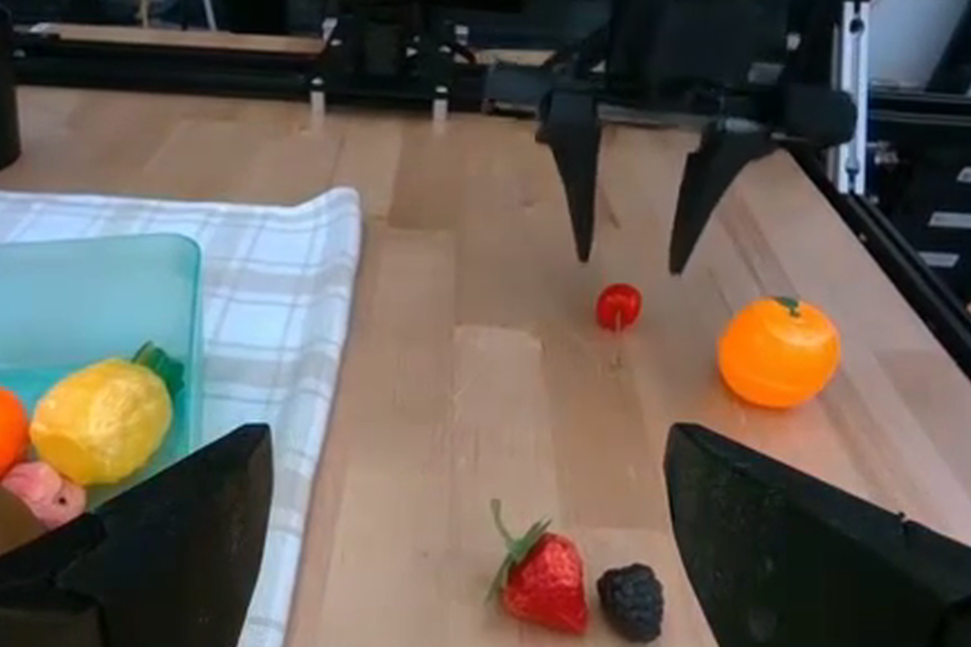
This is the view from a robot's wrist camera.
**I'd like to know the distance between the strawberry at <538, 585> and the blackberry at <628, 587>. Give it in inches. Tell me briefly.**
My estimate is 1.4 inches.

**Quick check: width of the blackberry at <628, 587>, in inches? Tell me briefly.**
Best guess: 0.8 inches.

